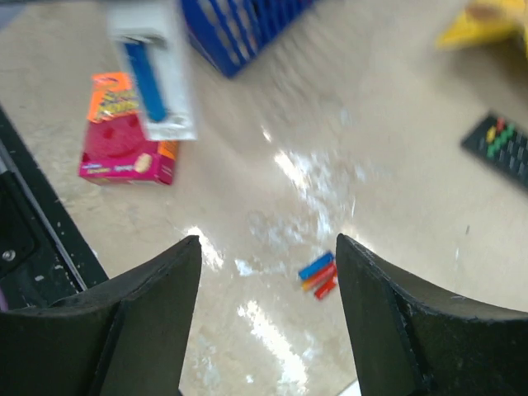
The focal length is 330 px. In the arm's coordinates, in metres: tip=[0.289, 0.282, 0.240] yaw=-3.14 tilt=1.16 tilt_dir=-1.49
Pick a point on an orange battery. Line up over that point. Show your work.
Orange battery: pixel (327, 271)
Going straight down, the gripper lands at: (302, 272)
Gap right in the picture ≈ 0.027 m
Gap up in the picture ≈ 0.000 m
Picture right, in the arm's axes = (cos(yaw), sin(yaw)) = (cos(-3.14), sin(-3.14)) = (-1.000, -0.002)
Picture up, in the arm's axes = (-sin(yaw), cos(yaw)) = (0.002, -1.000)
Move = gap right × picture right + gap up × picture up = 0.027 × (-1.000, -0.002) + 0.000 × (0.002, -1.000) = (-0.027, 0.000) m
New position = tip + move = (0.289, 0.282) + (-0.027, 0.000) = (0.262, 0.282) m
Length of the move = √((-0.027)² + 0.000²) = 0.027 m
Lined up to begin with (within 0.02 m)? 0.027 ≥ 0.02, so no
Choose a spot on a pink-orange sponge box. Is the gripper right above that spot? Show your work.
Pink-orange sponge box: pixel (118, 154)
Going straight down, the gripper lands at: (302, 272)
Gap right in the picture ≈ -0.210 m
Gap up in the picture ≈ 0.133 m
Picture right, in the arm's axes = (cos(yaw), sin(yaw)) = (cos(-3.14), sin(-3.14)) = (-1.000, -0.002)
Picture up, in the arm's axes = (-sin(yaw), cos(yaw)) = (0.002, -1.000)
Move = gap right × picture right + gap up × picture up = -0.210 × (-1.000, -0.002) + 0.133 × (0.002, -1.000) = (0.210, -0.133) m
New position = tip + move = (0.289, 0.282) + (0.210, -0.133) = (0.499, 0.149) m
Length of the move = √(0.210² + (-0.133)²) = 0.249 m
Lined up (within 0.02 m)? 0.249 ≥ 0.02, so no
